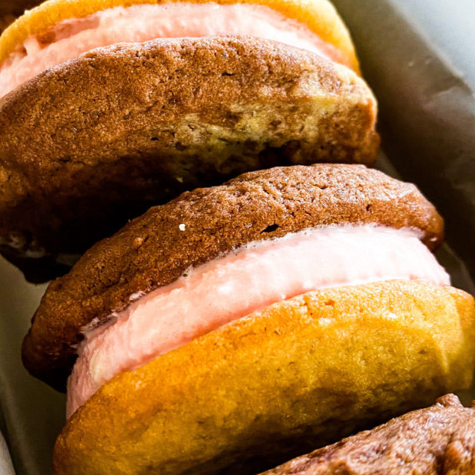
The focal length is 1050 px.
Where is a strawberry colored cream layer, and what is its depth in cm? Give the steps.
Position in the image: (242, 293)
Endpoints: (79, 353), (414, 234)
Size in pixels = √((414 - 79)² + (353 - 234)²) = 356 px
Actual size ≈ 5.8 cm
Depth = focal length × actual size / size in pixels = 1050 × 5.8 / 356 = 17.1 cm
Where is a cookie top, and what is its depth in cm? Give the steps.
Position in the image: (213, 239)
Endpoints: (35, 314), (413, 185)
Size in pixels = √((413 - 35)² + (314 - 185)²) = 399 px
Actual size ≈ 6.6 cm
Depth = focal length × actual size / size in pixels = 1050 × 6.6 / 399 = 17.4 cm
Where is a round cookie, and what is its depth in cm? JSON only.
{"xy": [148, 134], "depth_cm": 17.7}
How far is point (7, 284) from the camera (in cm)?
24.7
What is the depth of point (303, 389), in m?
0.16
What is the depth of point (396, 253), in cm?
17.6
